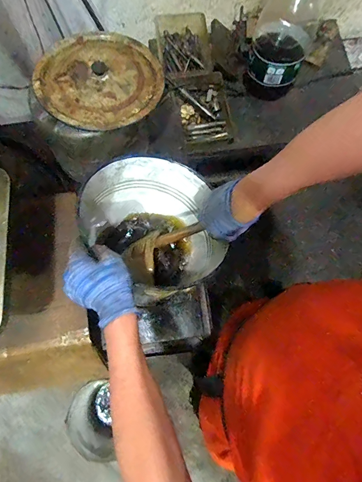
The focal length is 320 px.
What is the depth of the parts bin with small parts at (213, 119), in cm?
104.7
